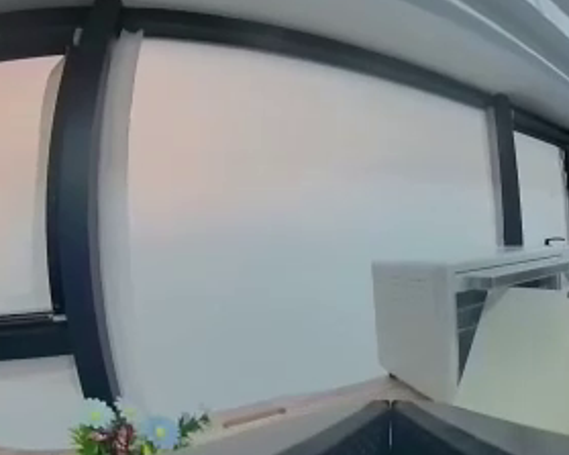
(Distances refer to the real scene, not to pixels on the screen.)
The vector from the spot at pixel (347, 319) to the spot at pixel (180, 339) has a length of 0.514 m.
The vector from the spot at pixel (168, 337) to the spot at pixel (449, 245) has a length of 1.061 m.
The vector from the spot at pixel (306, 266) to the spot at pixel (319, 37) has a length of 0.762 m.
From where the picture was taken, the spot at pixel (168, 337) is about 0.846 m away.
Relative to the camera, the spot at pixel (306, 266) sits at a depth of 0.963 m.
Between the spot at pixel (319, 37) and the spot at pixel (449, 245), the object deeper in the scene is the spot at pixel (449, 245).
In the comparison between the spot at pixel (180, 339) and the spot at pixel (347, 319), the closer to the camera is the spot at pixel (180, 339).
The spot at pixel (241, 307) sits 0.903 m from the camera.
